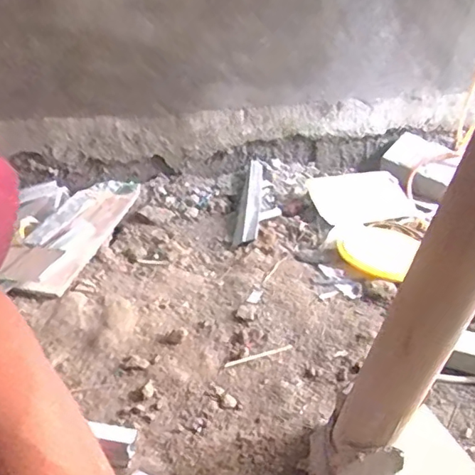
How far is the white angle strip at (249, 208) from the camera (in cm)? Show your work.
Opposite edges: (257, 160), (241, 244)
Real size ≈ 18.5 cm
Size in pixels = √((257 − 241)² + (244 − 160)²) = 86 px
Focal length ≈ 530 px
Distance from the camera = focal length × real size / size in pixels = 530 × 18.5 / 86 = 114.0 cm
